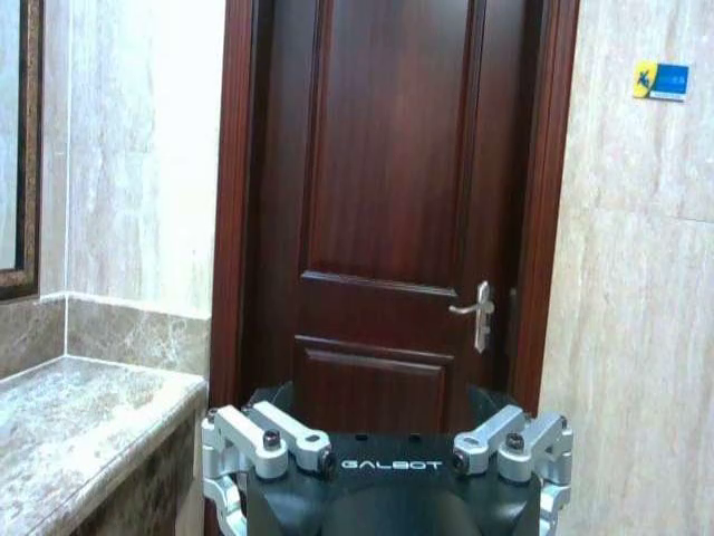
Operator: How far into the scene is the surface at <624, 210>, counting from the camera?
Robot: about 88.5 centimeters
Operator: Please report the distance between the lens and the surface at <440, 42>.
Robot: about 96.7 centimeters
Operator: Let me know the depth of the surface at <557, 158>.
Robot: about 86.1 centimeters
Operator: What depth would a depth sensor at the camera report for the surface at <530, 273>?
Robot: about 87.3 centimeters
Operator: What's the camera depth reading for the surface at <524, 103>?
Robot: about 93.5 centimeters
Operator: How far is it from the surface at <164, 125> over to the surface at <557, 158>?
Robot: about 96.7 centimeters
